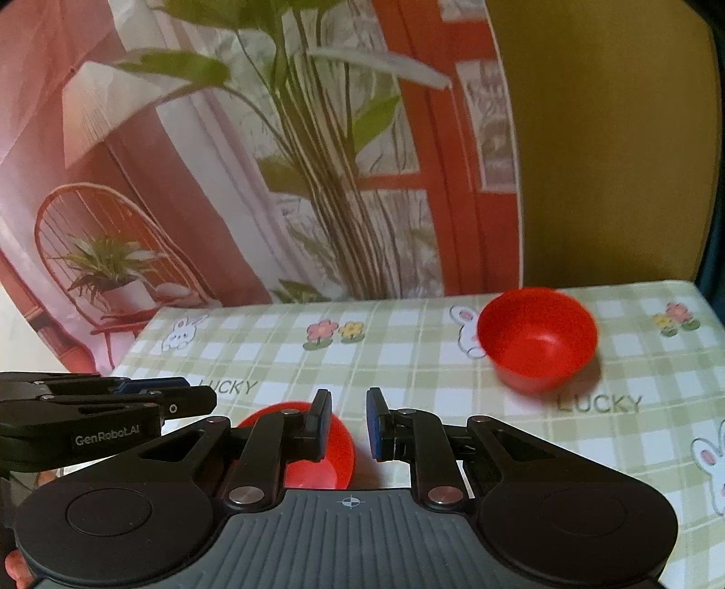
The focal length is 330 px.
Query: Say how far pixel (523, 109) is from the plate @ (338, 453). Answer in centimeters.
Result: Approximately 37.3 centimeters.
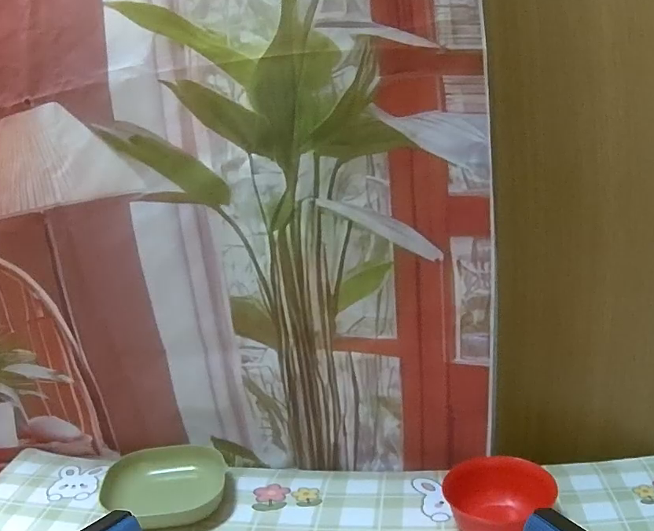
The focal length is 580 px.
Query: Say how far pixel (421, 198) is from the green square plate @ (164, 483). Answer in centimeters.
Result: Approximately 44.2 centimeters.
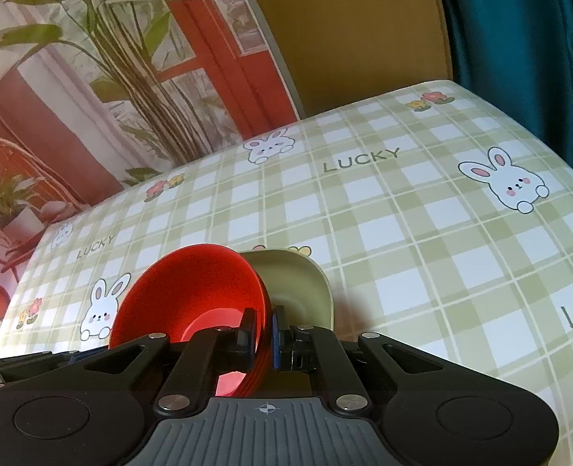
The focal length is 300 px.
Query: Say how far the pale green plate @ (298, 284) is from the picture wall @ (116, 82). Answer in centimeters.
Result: Approximately 45.3 centimeters.
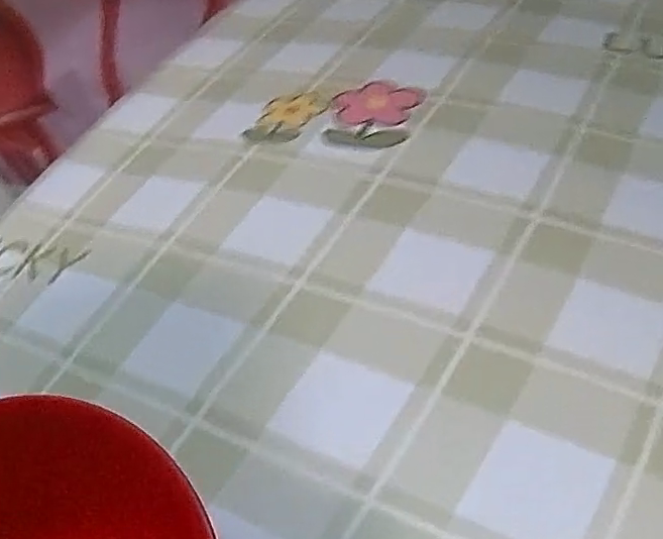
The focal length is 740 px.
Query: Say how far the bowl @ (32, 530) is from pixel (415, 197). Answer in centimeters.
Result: Approximately 19.0 centimeters.
